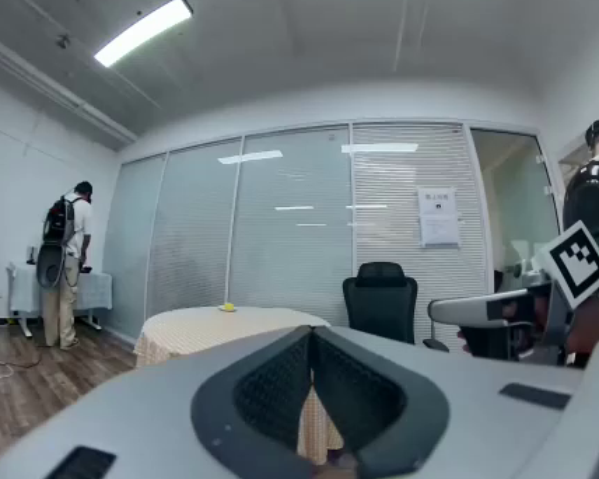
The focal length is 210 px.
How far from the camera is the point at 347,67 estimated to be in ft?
6.01

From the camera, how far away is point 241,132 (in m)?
2.00

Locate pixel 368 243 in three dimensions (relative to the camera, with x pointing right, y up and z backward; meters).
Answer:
(0.536, -0.030, -1.592)

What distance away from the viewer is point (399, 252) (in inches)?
60.13

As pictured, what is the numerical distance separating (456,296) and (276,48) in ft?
10.33

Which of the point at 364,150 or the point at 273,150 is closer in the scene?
the point at 364,150

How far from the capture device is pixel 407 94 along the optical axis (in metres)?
1.65

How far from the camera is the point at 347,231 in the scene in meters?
1.65

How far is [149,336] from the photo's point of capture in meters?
0.75

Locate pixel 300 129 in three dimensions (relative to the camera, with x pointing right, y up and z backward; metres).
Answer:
(0.004, 1.049, -1.865)

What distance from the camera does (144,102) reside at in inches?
92.84

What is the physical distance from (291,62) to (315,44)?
13.84 inches

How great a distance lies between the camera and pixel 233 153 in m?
2.02

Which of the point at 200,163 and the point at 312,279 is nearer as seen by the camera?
the point at 312,279

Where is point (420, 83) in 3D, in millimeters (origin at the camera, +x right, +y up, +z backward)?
(1217, 1558, -1626)

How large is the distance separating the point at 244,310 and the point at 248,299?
309 millimetres

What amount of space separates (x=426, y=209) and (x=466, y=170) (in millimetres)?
548

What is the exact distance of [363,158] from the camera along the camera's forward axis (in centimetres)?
168.8

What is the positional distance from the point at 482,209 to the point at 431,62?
168.5cm

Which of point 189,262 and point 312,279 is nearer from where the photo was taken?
point 312,279

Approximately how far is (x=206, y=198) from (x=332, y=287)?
148.1 cm
